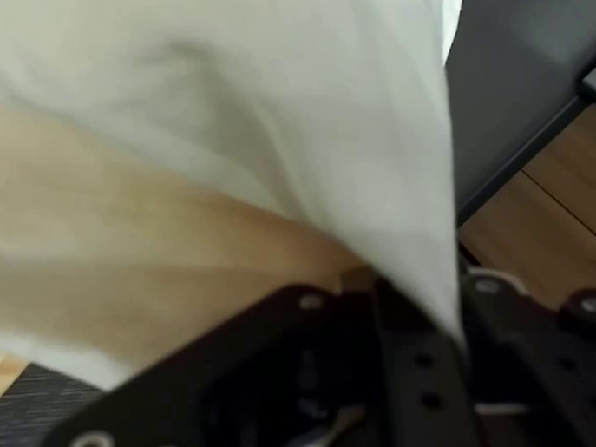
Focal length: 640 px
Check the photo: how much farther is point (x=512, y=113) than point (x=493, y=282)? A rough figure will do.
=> 194 cm.
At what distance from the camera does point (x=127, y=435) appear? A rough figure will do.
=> 9 cm.
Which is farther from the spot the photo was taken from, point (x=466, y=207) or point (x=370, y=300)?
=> Point (x=466, y=207).
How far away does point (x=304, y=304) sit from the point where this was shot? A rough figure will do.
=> 12 cm.
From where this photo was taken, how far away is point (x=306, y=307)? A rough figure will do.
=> 12 cm.
